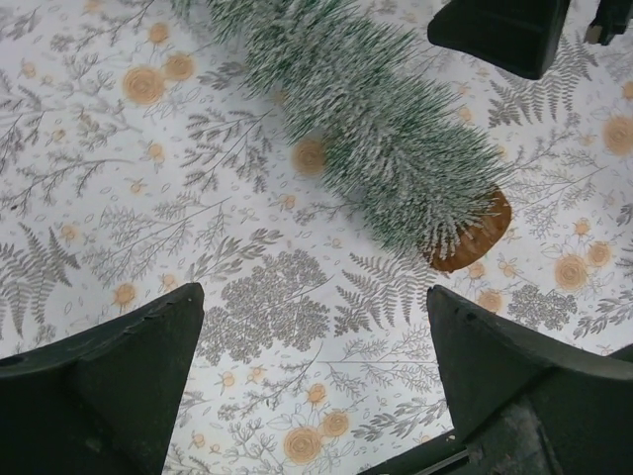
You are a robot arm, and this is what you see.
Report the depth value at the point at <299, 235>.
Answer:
Estimated at 40.4 cm.
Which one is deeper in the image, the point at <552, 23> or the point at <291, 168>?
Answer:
The point at <291, 168> lies farther out.
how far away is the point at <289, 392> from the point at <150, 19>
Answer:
Best guess: 40.8 cm.
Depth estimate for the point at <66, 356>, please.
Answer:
The camera is 7.5 cm from the point at <66, 356>.
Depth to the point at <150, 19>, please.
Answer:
Looks like 38.5 cm.
